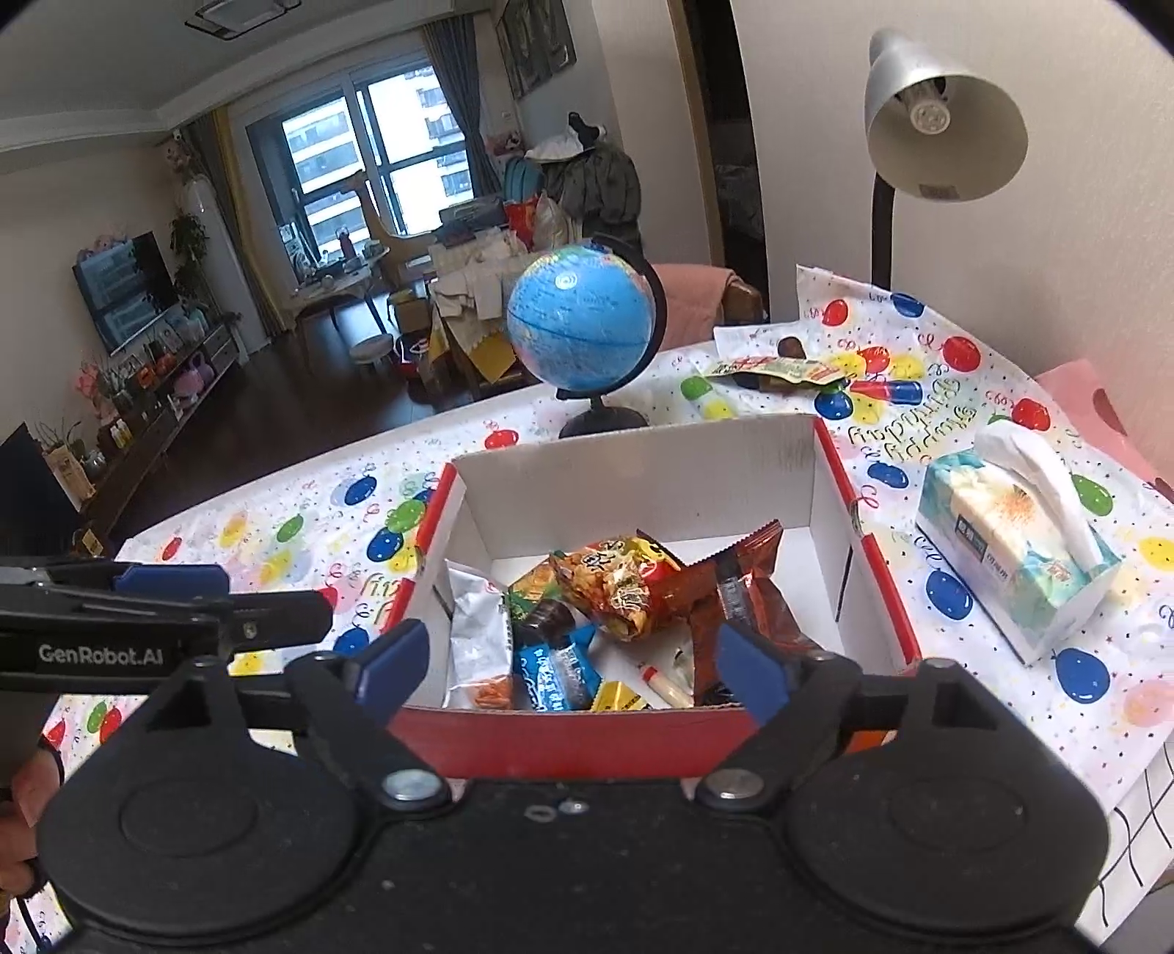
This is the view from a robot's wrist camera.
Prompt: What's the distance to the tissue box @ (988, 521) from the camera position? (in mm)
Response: Roughly 294 mm.

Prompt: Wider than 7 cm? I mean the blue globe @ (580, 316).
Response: Yep.

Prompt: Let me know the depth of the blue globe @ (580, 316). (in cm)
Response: Roughly 44.4 cm.

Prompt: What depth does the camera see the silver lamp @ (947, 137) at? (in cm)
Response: Roughly 28.9 cm.

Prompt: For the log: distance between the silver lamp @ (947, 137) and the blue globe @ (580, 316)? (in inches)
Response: Roughly 14.2 in.

